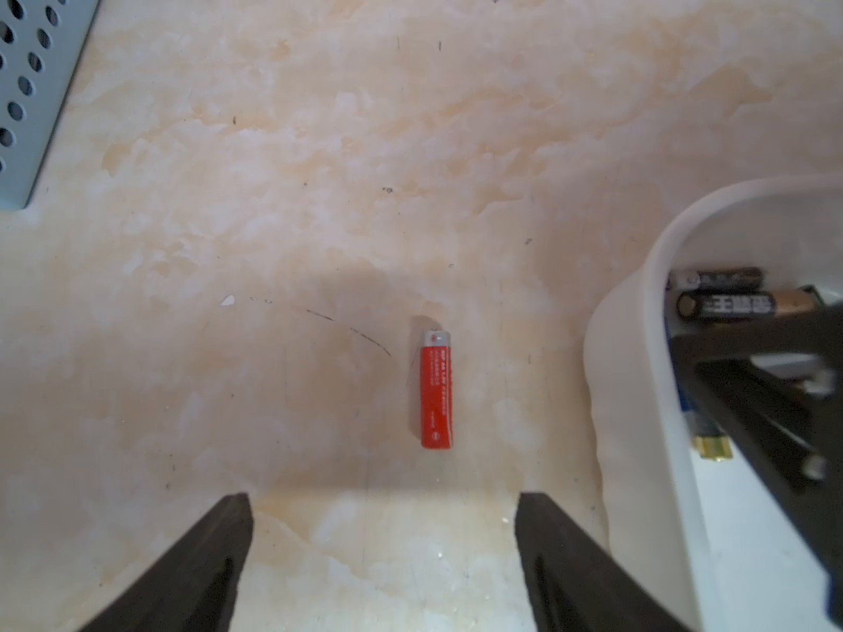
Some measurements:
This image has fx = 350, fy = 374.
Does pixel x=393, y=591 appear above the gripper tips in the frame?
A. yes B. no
B
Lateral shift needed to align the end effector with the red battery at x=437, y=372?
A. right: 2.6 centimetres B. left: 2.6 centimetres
A
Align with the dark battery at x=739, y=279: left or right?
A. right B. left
A
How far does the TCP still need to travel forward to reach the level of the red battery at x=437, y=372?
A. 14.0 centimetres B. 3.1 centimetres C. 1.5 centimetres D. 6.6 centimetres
D
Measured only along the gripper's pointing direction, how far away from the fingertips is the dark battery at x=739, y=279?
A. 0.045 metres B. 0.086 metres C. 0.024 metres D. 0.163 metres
B
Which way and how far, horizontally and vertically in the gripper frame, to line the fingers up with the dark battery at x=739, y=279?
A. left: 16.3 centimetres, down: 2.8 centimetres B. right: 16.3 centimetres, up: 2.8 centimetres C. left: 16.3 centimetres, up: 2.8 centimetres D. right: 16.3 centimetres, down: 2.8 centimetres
B
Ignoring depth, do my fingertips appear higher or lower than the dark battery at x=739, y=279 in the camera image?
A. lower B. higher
A
